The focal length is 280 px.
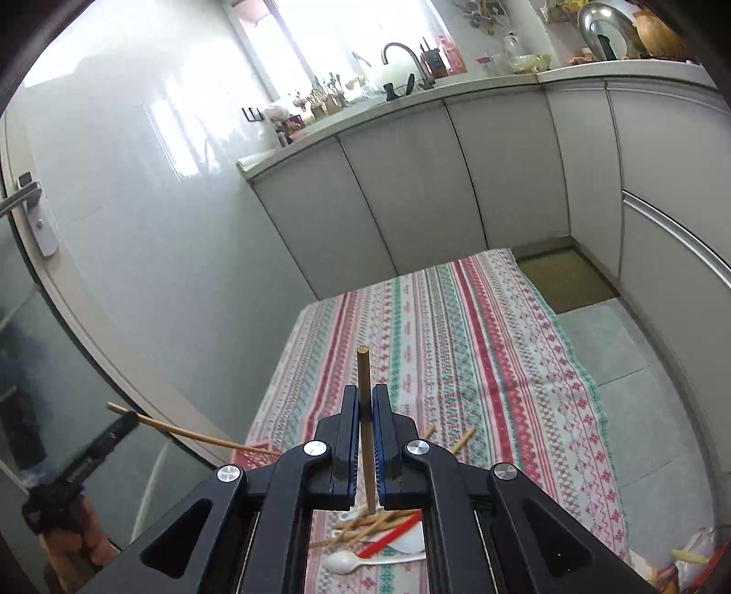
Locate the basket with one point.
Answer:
(256, 455)

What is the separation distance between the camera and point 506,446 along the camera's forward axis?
0.312m

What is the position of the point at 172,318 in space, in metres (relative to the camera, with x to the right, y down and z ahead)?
(-0.487, -0.008, 0.581)

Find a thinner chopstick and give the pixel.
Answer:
(364,366)

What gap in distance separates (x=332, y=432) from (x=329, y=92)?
1704 mm

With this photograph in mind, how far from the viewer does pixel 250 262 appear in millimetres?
923

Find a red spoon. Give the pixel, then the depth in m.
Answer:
(394, 536), 0.275 m

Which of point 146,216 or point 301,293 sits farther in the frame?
point 301,293

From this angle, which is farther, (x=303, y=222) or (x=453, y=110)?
(x=303, y=222)

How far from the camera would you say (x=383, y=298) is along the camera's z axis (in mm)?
696

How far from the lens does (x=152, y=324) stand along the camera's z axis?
0.524 m

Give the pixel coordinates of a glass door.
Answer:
(32,215)

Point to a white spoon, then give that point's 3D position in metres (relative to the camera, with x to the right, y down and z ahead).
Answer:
(346, 561), at (-0.027, 0.311, 0.266)

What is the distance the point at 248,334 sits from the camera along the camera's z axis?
33.31 inches

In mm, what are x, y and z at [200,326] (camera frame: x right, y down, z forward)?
(-451, 15, 666)

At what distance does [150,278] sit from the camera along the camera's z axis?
53.5cm

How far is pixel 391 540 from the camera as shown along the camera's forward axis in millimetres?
272

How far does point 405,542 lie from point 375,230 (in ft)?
3.384

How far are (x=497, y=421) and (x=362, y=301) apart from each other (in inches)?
18.47

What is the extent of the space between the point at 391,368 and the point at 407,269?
743 millimetres

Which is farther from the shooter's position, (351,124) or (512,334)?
(351,124)

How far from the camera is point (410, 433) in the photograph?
0.304ft
